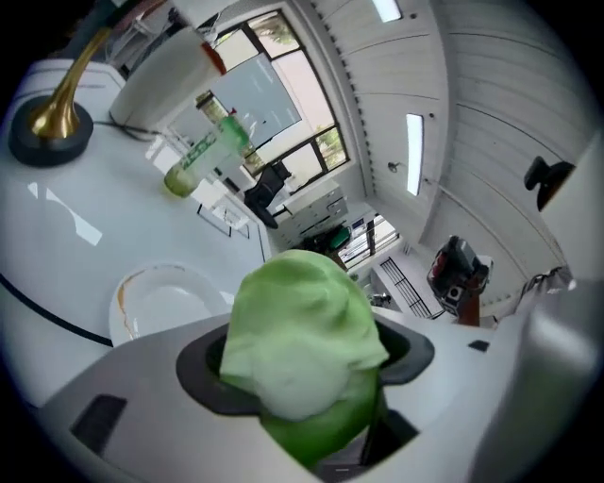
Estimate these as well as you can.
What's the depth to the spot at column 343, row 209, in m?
around 3.42 meters
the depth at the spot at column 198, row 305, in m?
around 0.15 meters
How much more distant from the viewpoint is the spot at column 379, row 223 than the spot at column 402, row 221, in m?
around 2.01 meters
